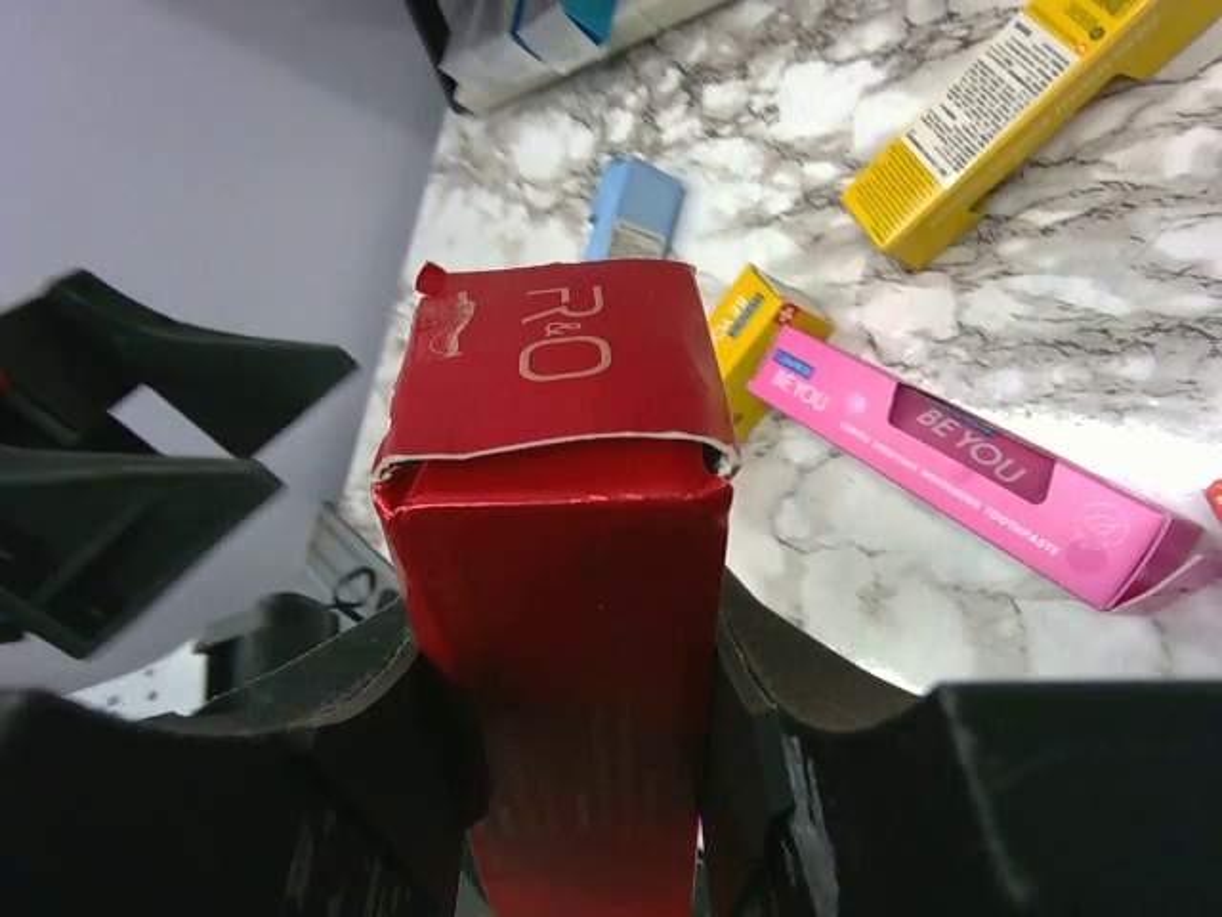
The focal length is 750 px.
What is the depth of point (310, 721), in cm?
6.8
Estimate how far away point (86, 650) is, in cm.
23.3
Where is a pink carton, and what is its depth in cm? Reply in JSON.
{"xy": [1127, 554], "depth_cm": 20.8}
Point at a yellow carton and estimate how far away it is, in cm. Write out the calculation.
Location: (1062, 48)
Opposite edges: (985, 47), (1055, 130)
Apparent span = √((1055 − 985)² + (130 − 47)²) = 109 px
Real span ≈ 3.9 cm
Depth = focal length × real span ÷ apparent span = 750 × 3.9 ÷ 109 = 26.8 cm
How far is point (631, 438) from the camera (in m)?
0.075
